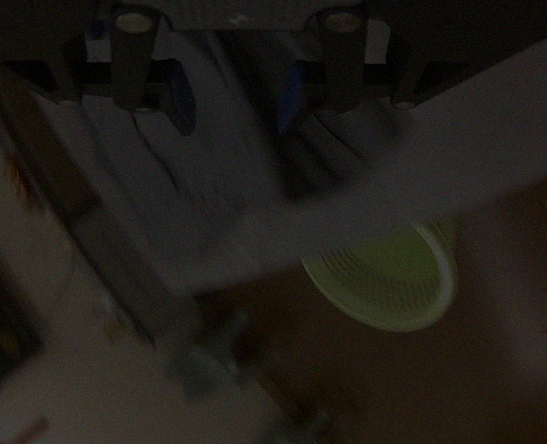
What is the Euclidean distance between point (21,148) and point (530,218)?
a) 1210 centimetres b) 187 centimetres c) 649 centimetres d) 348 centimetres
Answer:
b)
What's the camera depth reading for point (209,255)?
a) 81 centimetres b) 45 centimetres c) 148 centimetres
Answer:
b)
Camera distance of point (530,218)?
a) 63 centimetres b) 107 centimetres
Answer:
a)
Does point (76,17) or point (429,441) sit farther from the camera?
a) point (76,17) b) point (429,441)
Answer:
b)
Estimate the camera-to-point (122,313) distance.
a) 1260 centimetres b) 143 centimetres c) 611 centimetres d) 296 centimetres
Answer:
b)
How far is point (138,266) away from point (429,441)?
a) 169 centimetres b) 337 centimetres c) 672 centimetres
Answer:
a)
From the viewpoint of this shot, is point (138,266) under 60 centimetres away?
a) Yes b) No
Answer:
b)
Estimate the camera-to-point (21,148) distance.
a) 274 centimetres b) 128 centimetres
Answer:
b)
